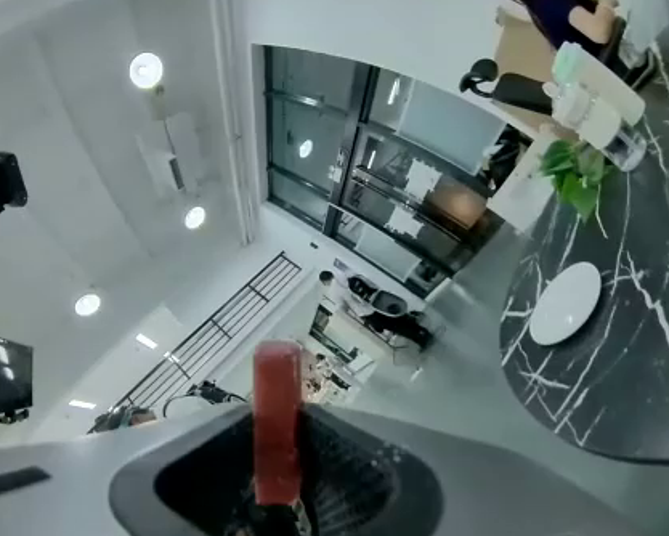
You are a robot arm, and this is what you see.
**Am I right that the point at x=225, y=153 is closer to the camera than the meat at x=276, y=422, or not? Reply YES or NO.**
NO

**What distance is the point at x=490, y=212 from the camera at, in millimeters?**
roughly 3388 millimeters

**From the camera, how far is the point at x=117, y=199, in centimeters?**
roughly 300.8 centimeters

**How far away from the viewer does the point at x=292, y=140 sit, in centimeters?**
roughly 444.3 centimeters

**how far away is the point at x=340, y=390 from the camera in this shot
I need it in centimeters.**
roughly 492.5 centimeters

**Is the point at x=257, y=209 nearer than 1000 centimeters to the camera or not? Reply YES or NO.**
YES

